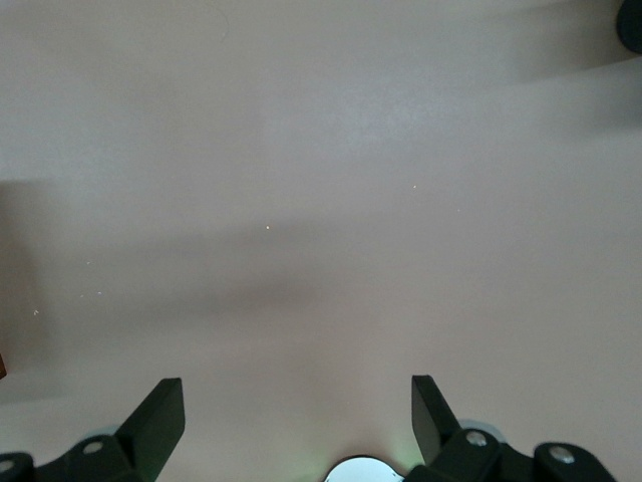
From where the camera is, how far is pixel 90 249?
25.65 inches

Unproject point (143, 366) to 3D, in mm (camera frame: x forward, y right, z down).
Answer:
(695, -324, 223)

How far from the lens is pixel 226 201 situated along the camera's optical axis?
63.0cm

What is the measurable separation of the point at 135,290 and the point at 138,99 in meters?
0.314

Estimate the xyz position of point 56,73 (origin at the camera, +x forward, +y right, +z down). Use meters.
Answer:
(0.593, -0.411, -0.260)

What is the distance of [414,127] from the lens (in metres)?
0.599

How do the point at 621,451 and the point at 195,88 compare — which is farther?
the point at 621,451

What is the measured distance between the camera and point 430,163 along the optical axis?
610 millimetres

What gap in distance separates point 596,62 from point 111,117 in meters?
0.744

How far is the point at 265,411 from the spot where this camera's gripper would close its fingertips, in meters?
0.608

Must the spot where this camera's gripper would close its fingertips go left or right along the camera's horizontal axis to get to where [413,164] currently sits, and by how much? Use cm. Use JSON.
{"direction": "right", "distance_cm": 15.3}

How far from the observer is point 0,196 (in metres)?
0.634

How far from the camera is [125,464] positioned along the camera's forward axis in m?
0.097

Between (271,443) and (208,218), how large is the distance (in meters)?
0.435

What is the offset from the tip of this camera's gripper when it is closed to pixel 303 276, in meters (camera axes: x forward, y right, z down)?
(0.490, -0.023, -0.003)

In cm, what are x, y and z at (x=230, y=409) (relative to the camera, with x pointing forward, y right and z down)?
(71.0, -17.2, 30.6)

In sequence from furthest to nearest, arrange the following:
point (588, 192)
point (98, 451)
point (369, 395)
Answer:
point (369, 395) → point (588, 192) → point (98, 451)

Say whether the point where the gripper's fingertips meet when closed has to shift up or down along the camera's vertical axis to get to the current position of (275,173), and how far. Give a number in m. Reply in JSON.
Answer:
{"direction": "up", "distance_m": 0.170}

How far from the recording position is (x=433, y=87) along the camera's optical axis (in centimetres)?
58.6

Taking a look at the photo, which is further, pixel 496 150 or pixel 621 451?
pixel 621 451

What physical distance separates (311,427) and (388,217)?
1.351 feet

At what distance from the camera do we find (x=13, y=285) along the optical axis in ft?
2.190

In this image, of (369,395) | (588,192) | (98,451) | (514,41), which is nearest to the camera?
(98,451)

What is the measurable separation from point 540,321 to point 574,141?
11.87 inches

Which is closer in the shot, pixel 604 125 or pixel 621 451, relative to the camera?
pixel 604 125

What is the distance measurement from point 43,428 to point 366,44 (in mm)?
890

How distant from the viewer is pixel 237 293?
26.09 inches
